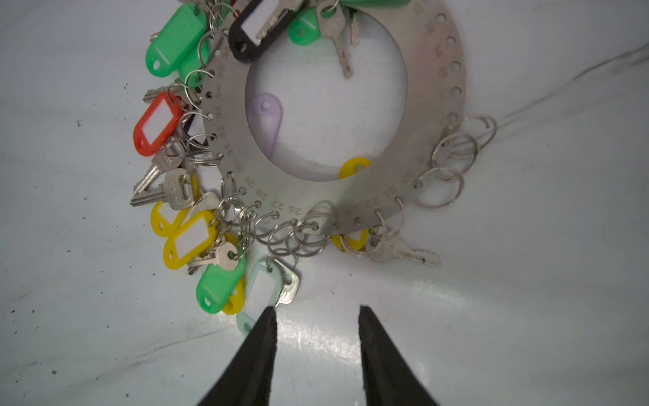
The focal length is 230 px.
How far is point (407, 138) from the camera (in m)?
0.12
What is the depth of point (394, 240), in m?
0.12
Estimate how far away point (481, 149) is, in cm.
11.4
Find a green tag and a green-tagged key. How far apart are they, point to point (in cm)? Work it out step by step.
Green tag: pixel (217, 284), depth ≈ 14.1 cm
Green-tagged key: pixel (183, 30), depth ≈ 13.9 cm
Gap across the image ≈ 14.7 cm
Depth gap = 14.1 − 13.9 = 0.2 cm
Straight-line distance = √(gap across the image² + depth gap²) = √(14.7² + 0.2²) = 14.7 cm
